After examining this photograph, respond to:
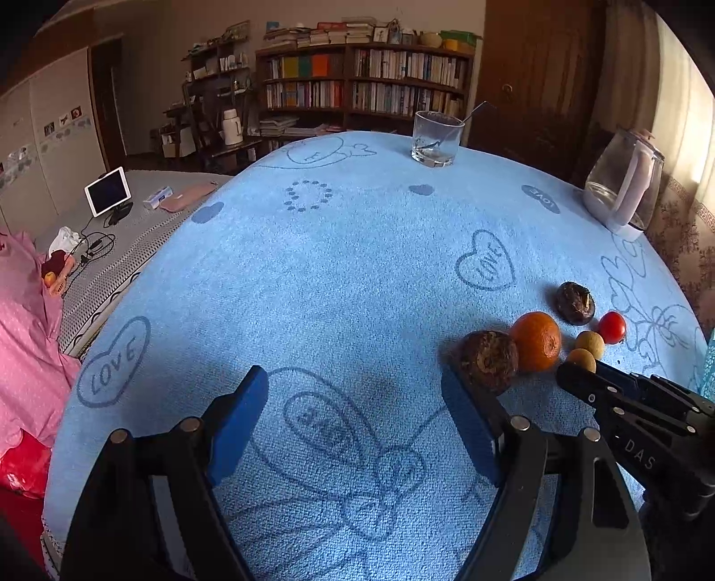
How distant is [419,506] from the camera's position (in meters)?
0.101

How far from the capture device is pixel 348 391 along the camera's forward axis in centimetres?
14.4

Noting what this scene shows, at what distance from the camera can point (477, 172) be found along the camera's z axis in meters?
0.359

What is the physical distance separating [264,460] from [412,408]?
83mm

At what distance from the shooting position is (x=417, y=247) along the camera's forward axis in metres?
0.229

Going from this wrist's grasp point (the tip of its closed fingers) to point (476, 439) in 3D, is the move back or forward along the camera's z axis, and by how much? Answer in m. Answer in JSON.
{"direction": "back", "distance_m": 0.054}

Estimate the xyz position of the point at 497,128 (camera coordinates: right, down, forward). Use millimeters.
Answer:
(994, -1160, 1468)

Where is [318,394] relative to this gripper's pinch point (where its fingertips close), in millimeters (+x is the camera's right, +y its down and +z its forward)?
(-20, 20, 12)

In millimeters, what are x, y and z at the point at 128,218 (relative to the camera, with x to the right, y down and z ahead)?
(-1036, -348, 903)

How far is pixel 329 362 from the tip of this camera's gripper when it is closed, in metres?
0.030

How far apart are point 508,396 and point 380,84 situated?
199.4 cm

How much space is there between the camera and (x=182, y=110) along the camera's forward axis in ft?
6.314

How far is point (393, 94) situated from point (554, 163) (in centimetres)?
124.1

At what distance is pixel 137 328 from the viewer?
0.151 m

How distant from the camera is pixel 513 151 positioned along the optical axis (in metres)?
1.520

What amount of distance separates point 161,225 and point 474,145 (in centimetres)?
196.0

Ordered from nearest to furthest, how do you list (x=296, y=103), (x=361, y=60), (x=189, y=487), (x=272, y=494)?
(x=189, y=487)
(x=272, y=494)
(x=361, y=60)
(x=296, y=103)

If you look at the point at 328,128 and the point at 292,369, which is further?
the point at 328,128

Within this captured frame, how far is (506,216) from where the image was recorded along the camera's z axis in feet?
0.912

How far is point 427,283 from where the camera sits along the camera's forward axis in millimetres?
202

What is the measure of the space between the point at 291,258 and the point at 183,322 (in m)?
0.095

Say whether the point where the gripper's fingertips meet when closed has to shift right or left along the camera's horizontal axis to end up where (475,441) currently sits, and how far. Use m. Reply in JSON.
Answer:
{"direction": "right", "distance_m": 0.041}

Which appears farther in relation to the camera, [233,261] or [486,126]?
[486,126]

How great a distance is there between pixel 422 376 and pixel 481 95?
2.027 meters

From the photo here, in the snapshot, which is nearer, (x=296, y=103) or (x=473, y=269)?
(x=473, y=269)

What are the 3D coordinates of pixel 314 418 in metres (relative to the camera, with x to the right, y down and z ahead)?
(-0.021, 0.065, 0.132)

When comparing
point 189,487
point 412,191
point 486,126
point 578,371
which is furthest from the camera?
point 486,126
